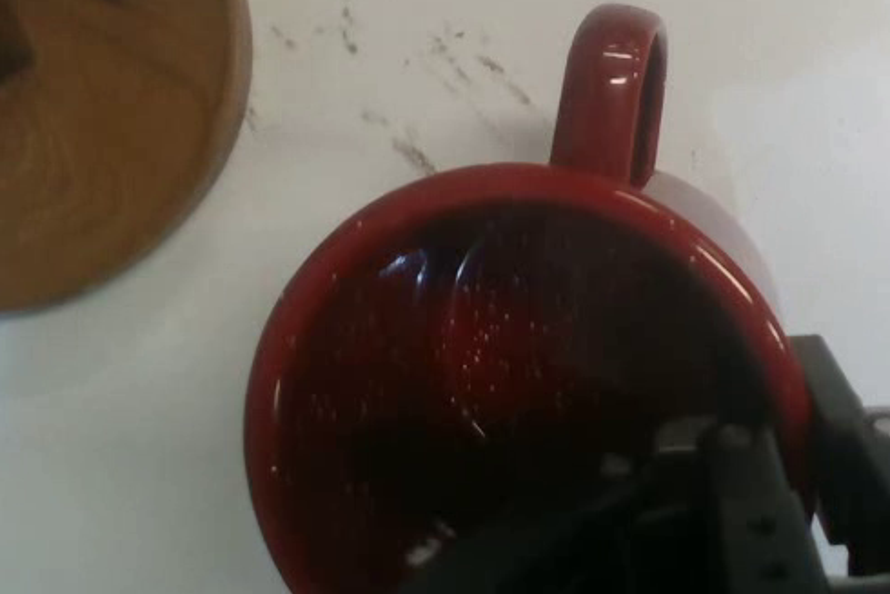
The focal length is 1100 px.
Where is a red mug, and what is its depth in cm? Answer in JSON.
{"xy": [502, 327], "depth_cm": 22.6}
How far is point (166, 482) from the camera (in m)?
0.31
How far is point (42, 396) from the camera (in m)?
0.32
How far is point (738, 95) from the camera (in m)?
0.30
